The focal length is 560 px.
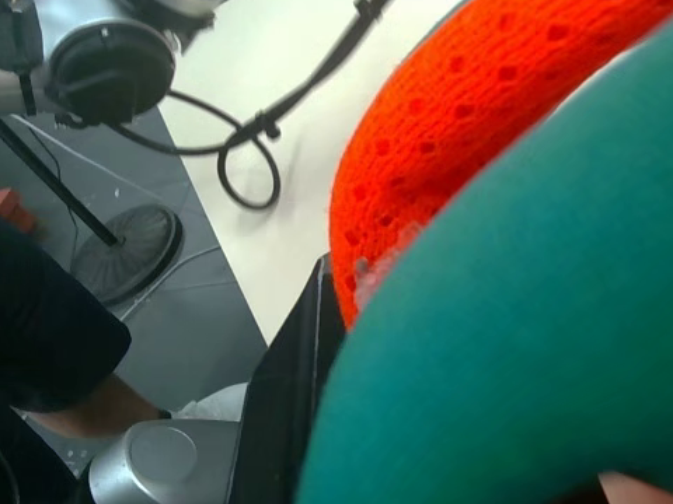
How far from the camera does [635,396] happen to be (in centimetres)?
4.9

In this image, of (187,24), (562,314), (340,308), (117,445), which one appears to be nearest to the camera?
(562,314)

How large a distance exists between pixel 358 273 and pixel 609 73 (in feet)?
0.115

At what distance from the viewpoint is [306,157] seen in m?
0.408

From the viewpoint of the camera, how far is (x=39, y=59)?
10.69 inches

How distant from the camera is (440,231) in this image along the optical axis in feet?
0.184

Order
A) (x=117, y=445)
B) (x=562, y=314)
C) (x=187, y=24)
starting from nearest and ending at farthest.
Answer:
(x=562, y=314)
(x=187, y=24)
(x=117, y=445)

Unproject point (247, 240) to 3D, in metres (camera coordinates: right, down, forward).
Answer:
(-0.060, -0.008, 0.379)

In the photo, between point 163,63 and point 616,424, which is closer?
point 616,424

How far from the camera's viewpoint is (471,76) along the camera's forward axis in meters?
0.061

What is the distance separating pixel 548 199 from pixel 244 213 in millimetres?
360

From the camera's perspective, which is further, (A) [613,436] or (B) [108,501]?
(B) [108,501]

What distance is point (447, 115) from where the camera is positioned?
0.204ft

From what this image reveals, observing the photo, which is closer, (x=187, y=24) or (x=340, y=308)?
(x=340, y=308)

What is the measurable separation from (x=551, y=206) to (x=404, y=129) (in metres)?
0.022

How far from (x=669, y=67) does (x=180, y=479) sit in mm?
401

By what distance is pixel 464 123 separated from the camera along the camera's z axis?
6.2cm

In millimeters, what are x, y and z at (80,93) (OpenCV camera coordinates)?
(-129, -80, 278)

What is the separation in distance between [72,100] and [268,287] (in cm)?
14.8

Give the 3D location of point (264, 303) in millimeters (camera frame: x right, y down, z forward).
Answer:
(-43, 30, 330)

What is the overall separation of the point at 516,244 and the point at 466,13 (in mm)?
29

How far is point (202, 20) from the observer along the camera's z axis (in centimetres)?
28.7

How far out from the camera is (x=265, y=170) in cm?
42.1
